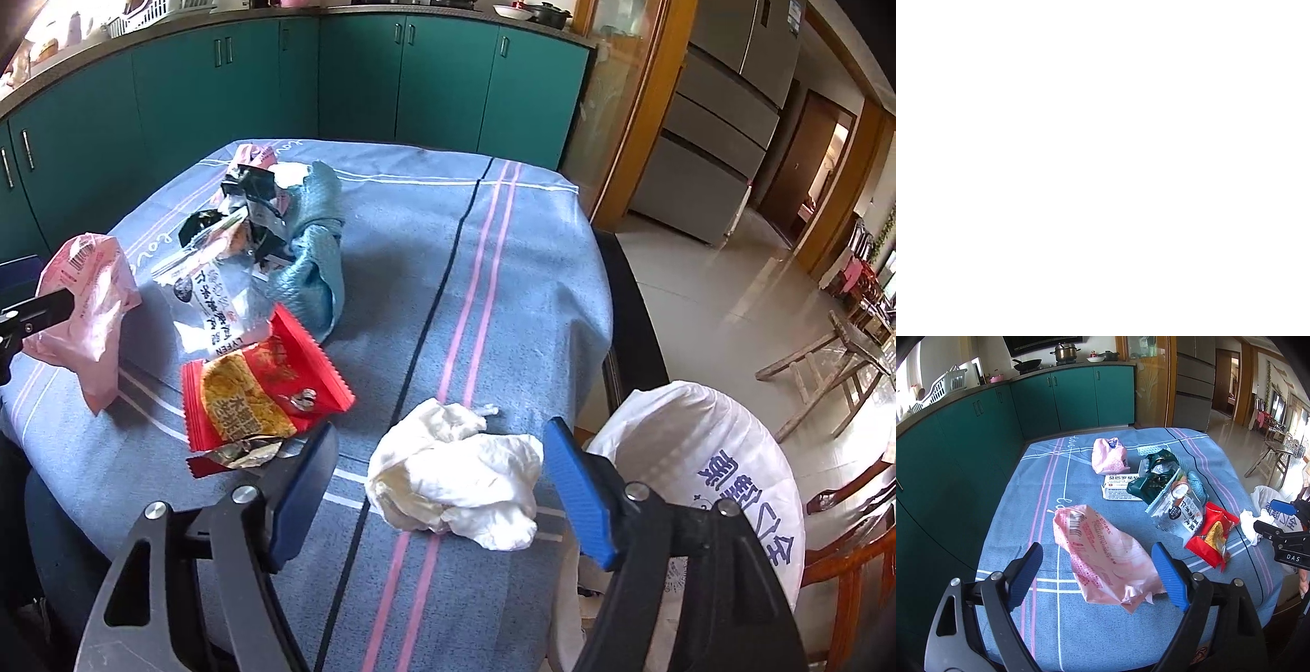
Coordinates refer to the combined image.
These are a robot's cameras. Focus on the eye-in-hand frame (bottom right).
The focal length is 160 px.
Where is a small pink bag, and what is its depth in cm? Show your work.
Pixel: (1107, 457)
Opposite edges: (1091, 457), (1127, 454)
Span in pixels = √((1127 − 1091)² + (457 − 454)²) = 36 px
Real span ≈ 6.3 cm
Depth = focal length × real span / span in pixels = 160 × 6.3 / 36 = 28.0 cm
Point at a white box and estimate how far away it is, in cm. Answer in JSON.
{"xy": [1118, 488], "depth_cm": 24.2}
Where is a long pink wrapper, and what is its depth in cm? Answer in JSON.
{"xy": [1103, 555], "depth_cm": 13.8}
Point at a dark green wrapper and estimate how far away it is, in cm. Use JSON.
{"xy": [1155, 475], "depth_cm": 19.2}
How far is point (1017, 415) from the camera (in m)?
1.339
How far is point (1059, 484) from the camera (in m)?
0.294
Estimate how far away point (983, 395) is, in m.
0.671
